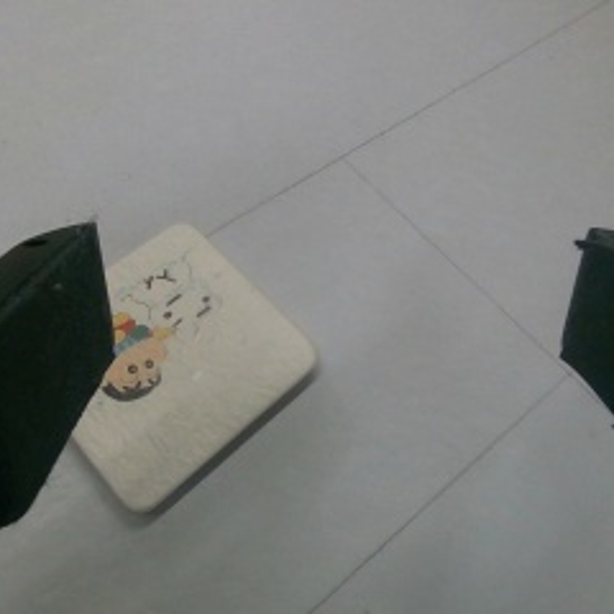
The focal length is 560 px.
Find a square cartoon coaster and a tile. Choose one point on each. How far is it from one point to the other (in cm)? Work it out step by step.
Square cartoon coaster: pixel (213, 354), depth ≈ 13.7 cm
Tile: pixel (556, 533), depth ≈ 12.5 cm
Difference in the image plane ≈ 8.9 cm
Depth difference = 13.7 − 12.5 = 1.2 cm
Total distance = √(difference in the image plane² + depth difference²) = √(8.9² + 1.2²) = 9.0 cm
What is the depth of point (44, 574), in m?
0.116
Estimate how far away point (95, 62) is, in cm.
19.1
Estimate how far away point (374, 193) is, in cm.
16.9
